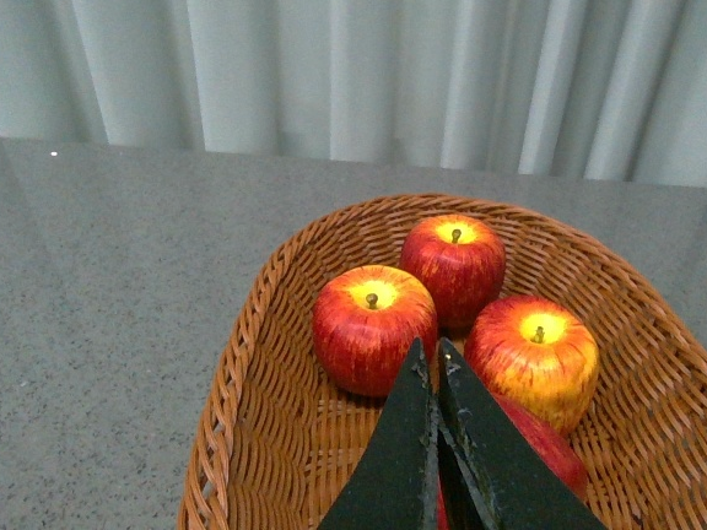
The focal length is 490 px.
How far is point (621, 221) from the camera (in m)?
0.517
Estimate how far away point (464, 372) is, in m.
0.084
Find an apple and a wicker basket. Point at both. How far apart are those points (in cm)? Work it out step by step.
Apple: pixel (370, 312), depth ≈ 25.5 cm
Wicker basket: pixel (673, 447), depth ≈ 23.3 cm
Gap in the image plane ≈ 15.8 cm
Depth gap = 25.5 - 23.3 = 2.2 cm
Straight-line distance = √(gap in the image plane² + depth gap²) = √(15.8² + 2.2²) = 16.0 cm
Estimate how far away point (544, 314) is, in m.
0.254
